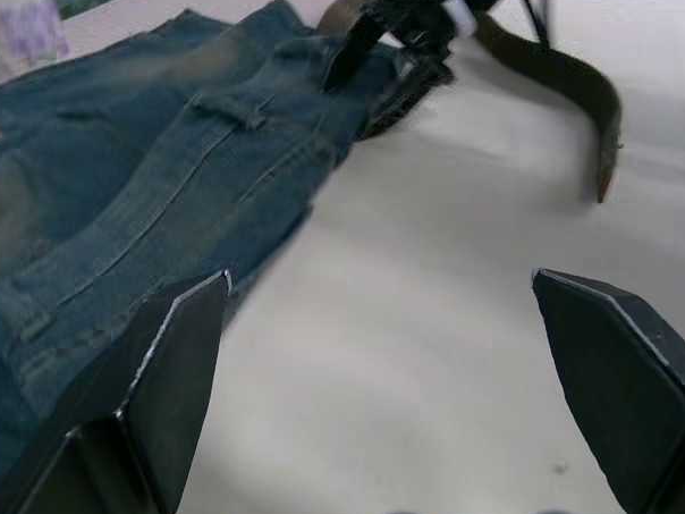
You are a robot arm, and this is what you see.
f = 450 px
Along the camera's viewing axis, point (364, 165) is 12.3 inches out.
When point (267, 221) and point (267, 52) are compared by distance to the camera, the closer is point (267, 221).
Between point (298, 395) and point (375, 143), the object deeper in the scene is point (375, 143).
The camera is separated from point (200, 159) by 11.8 inches.
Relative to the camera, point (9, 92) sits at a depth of 15.6 inches.
